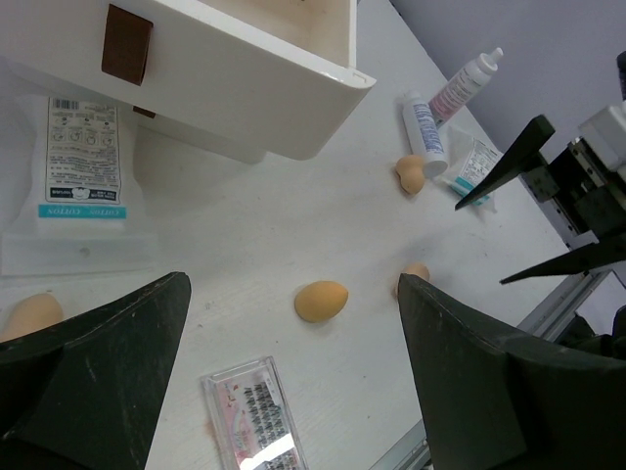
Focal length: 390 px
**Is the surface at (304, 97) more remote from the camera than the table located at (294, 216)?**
Nope

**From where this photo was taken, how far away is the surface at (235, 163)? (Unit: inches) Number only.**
17.3

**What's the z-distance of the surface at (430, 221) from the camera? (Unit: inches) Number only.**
21.8

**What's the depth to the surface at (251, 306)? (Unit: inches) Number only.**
14.7

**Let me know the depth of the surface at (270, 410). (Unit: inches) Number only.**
13.3

